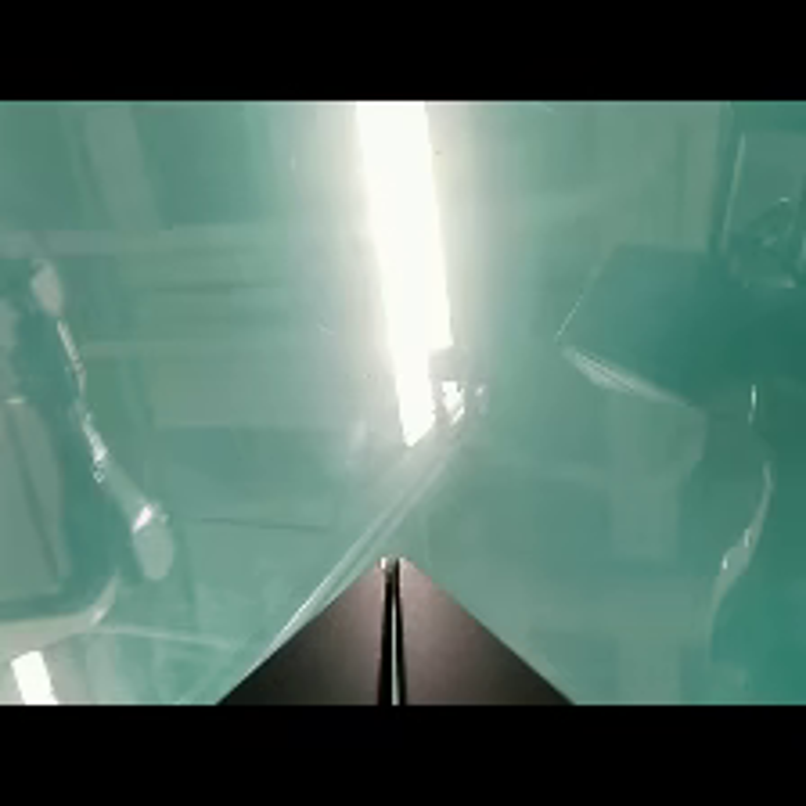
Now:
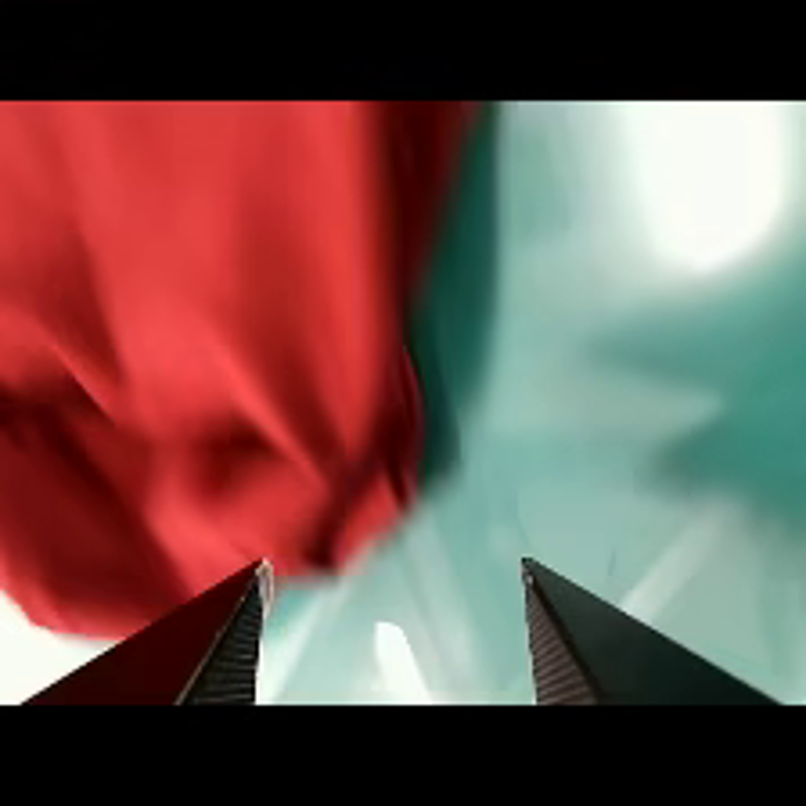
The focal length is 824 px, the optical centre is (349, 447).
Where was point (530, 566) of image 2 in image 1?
on the gripper
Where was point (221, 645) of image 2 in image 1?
on the gripper
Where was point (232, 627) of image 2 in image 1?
on the gripper
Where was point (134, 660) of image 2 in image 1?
on the gripper
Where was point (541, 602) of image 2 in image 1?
on the gripper
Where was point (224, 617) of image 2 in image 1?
on the gripper
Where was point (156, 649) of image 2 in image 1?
on the gripper
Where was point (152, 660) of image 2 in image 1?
on the gripper
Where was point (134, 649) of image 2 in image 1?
on the gripper
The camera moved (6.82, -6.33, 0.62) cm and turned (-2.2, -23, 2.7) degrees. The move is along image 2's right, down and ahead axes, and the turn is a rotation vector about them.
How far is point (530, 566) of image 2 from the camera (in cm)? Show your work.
In image 1: it moves with the camera, so can't triangulate
Depth by eye: about 18.8 cm
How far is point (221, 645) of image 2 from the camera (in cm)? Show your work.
In image 1: it moves with the camera, so can't triangulate
Depth by eye: about 16.0 cm
